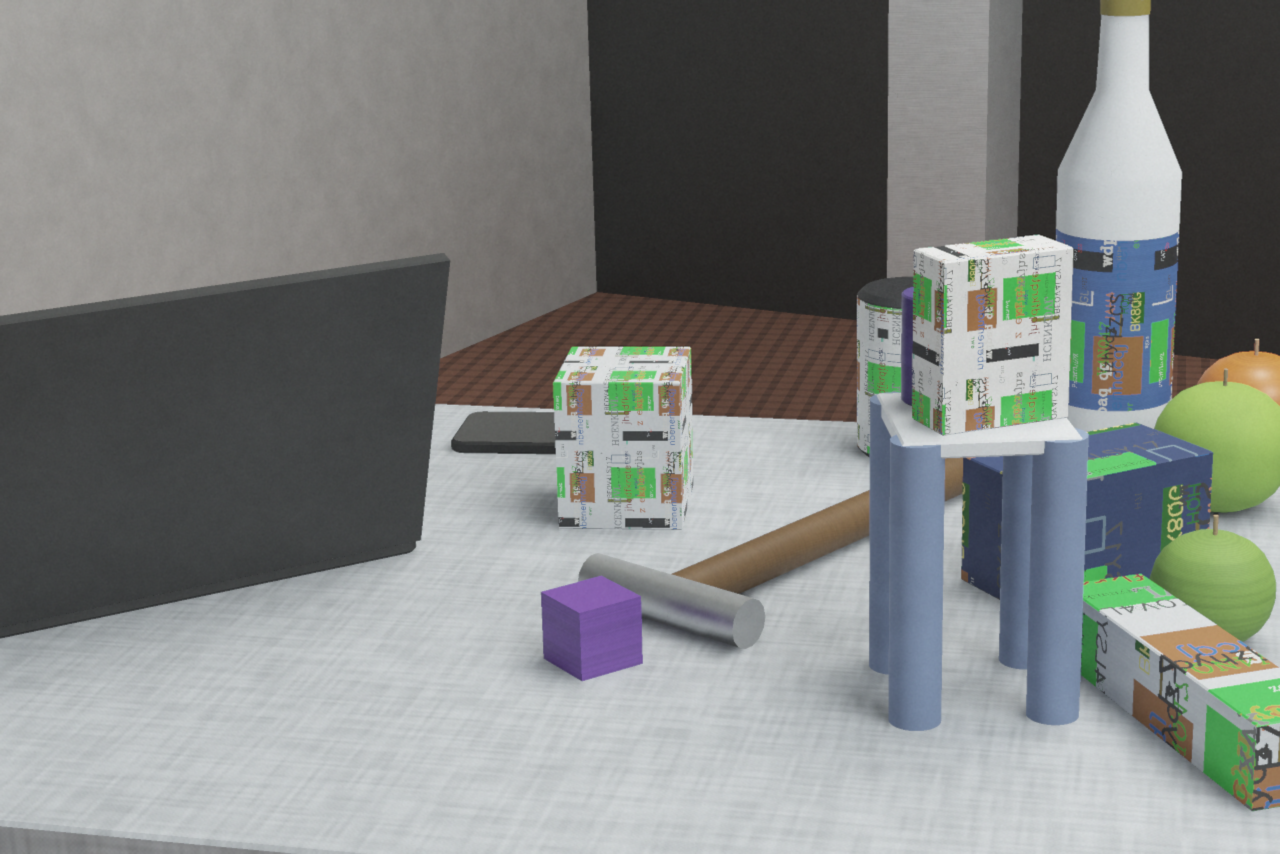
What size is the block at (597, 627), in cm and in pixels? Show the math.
True span ≈ 5.1 cm
Endpoints: (542, 630), (641, 626)
Span in the image = sqrt((641 - 542)^2 + (630 - 626)^2) = 99 px
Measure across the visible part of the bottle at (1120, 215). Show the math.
True span ≈ 7.4 cm
Endpoints: (1057, 213), (1178, 218)
Span in the image = sqrt((1178 - 1057)^2 + (218 - 213)^2) = 121 px
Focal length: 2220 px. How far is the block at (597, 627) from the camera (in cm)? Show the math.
Distance from the camera = focal length * true span / span in the image = 2220 * 5.1 / 99 = 114.4 cm
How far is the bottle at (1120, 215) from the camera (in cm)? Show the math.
Distance from the camera = focal length * true span / span in the image = 2220 * 7.4 / 121 = 135.8 cm
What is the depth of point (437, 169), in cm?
476.6
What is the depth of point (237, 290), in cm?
114.0
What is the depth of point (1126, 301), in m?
1.379
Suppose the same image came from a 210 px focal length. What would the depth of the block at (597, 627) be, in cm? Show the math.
Distance from the camera = focal length * true span / span in the image = 210 * 5.1 / 99 = 10.8 cm
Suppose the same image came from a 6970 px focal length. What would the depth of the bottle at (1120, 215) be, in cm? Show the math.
Distance from the camera = focal length * true span / span in the image = 6970 * 7.4 / 121 = 426.3 cm
